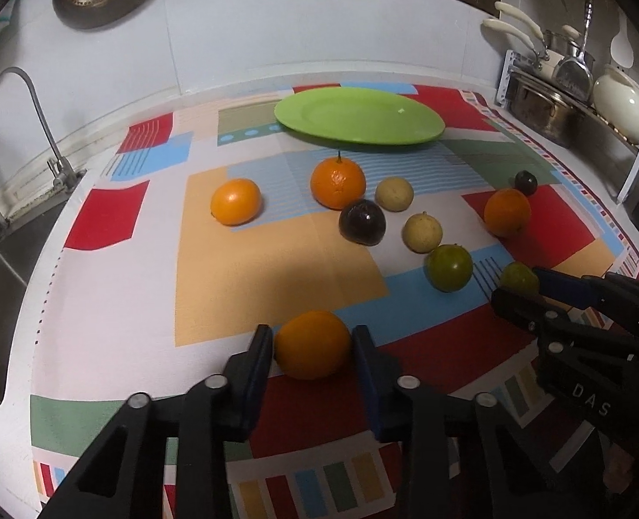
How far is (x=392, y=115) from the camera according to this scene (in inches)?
12.63

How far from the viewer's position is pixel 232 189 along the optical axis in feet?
0.563

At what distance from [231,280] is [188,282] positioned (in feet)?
0.095

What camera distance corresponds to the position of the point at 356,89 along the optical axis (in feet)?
1.195

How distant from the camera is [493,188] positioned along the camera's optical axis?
22.6 centimetres

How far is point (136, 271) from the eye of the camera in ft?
0.525

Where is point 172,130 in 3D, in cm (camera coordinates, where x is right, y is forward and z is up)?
(-21.9, 32.4, 19.6)

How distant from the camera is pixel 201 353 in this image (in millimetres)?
125

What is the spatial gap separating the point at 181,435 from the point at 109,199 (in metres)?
0.273

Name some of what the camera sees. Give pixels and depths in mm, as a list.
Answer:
- colourful patterned cloth (111, 291): 148 mm
- small orange (312, 344): 104 mm
- empty green plate (358, 117): 314 mm

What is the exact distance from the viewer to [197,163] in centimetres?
25.2

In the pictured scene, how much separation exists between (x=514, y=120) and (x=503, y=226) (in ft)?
1.639

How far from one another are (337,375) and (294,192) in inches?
5.72

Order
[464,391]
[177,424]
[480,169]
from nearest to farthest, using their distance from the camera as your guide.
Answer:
[177,424]
[464,391]
[480,169]

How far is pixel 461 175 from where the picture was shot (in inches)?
9.31

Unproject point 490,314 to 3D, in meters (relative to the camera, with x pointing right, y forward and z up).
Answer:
(0.107, 0.139, -0.034)

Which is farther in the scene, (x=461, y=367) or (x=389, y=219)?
(x=389, y=219)
